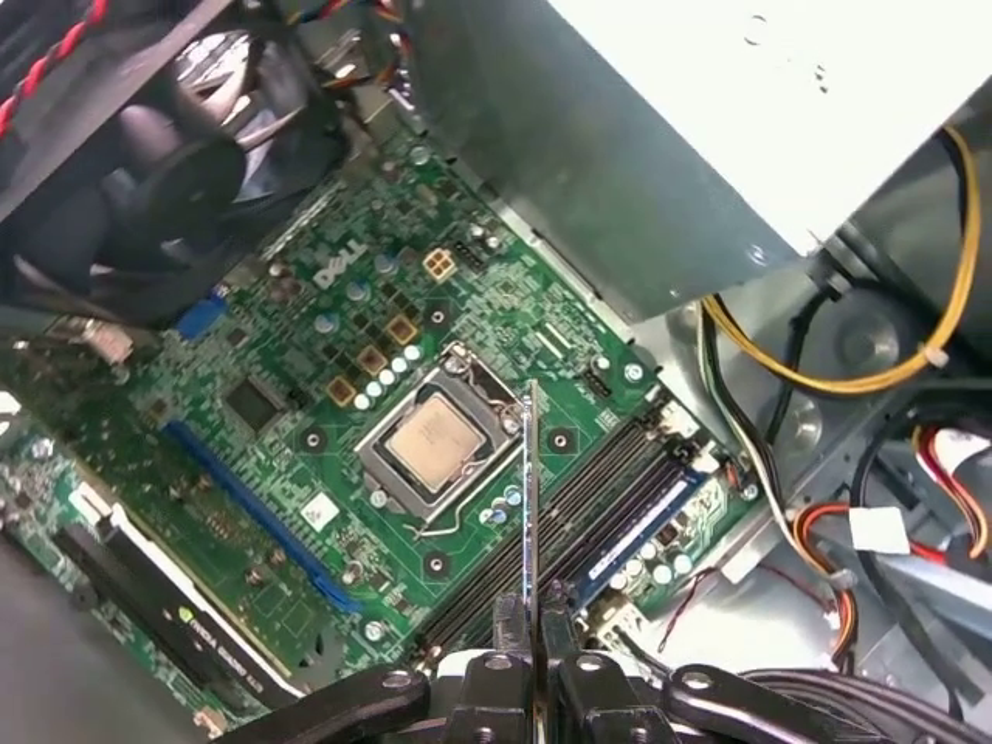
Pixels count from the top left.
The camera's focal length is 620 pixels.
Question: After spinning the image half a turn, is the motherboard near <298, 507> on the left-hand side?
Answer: No

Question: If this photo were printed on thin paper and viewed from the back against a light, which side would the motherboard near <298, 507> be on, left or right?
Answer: Right

